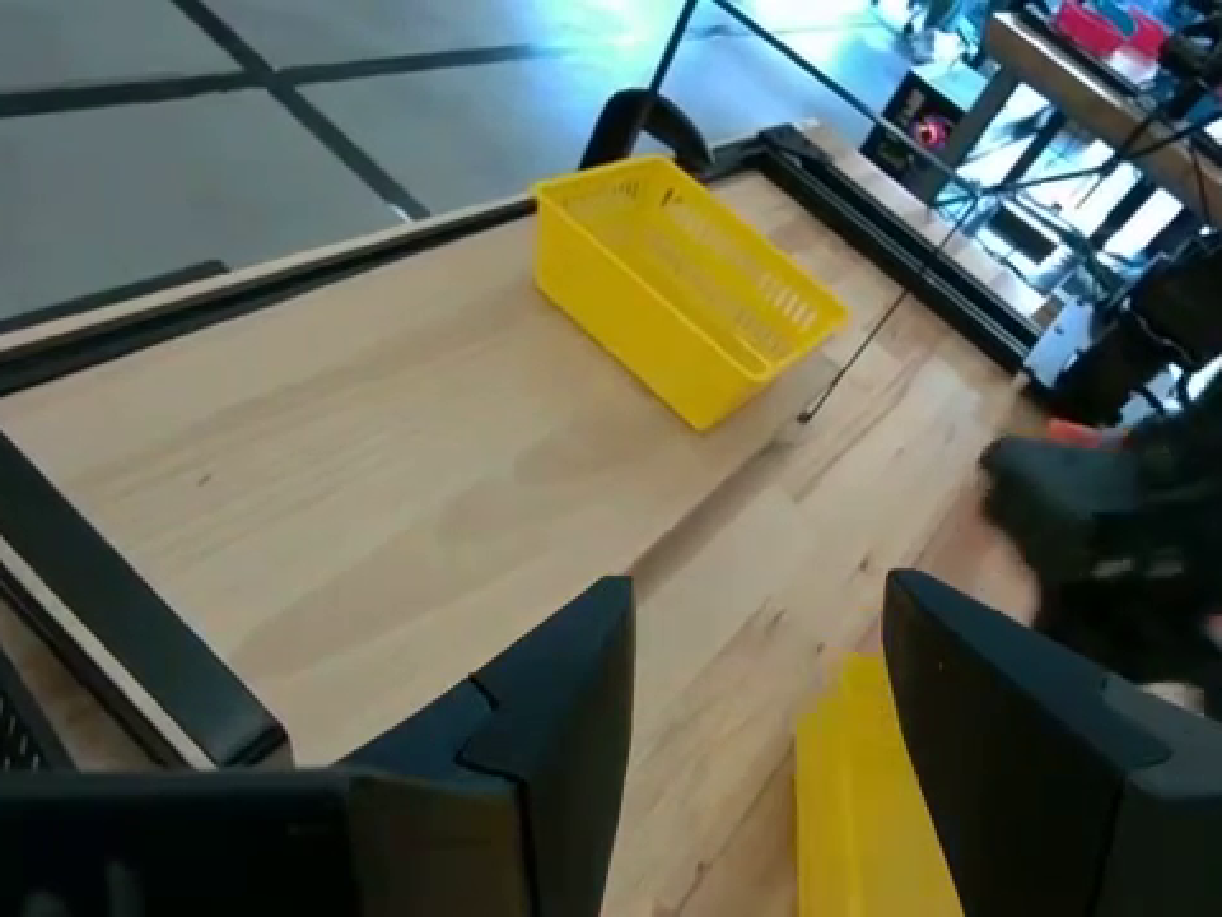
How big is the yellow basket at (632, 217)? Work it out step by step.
Real size ≈ 16.7 cm
Edges: (559, 179), (777, 375)
Size in pixels = √((777 - 559)² + (375 - 179)²) = 293 px
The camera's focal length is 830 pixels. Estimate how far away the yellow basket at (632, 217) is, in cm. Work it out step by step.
Distance from the camera = focal length × real size / size in pixels = 830 × 16.7 / 293 = 47.3 cm
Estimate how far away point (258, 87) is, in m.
1.97
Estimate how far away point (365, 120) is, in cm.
206.4
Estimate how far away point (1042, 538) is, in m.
0.28
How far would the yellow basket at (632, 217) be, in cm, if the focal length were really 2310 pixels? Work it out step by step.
Distance from the camera = focal length × real size / size in pixels = 2310 × 16.7 / 293 = 131.7 cm
